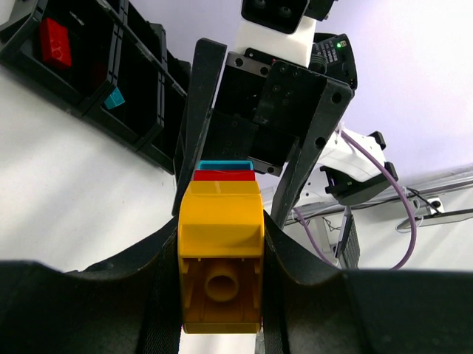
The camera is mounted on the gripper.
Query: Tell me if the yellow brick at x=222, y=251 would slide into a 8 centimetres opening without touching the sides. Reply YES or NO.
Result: YES
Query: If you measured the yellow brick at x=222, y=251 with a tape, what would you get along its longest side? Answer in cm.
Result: 7.2 centimetres
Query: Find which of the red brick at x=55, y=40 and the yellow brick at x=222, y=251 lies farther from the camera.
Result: the red brick
